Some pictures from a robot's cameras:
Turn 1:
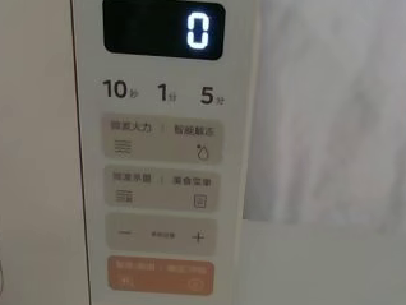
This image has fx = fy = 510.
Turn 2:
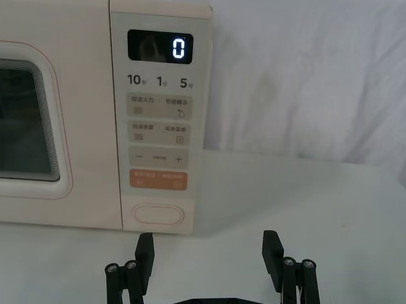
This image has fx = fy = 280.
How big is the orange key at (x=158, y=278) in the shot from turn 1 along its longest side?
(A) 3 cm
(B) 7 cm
B
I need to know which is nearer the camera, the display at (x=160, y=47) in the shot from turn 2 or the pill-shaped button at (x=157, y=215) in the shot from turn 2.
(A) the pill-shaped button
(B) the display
B
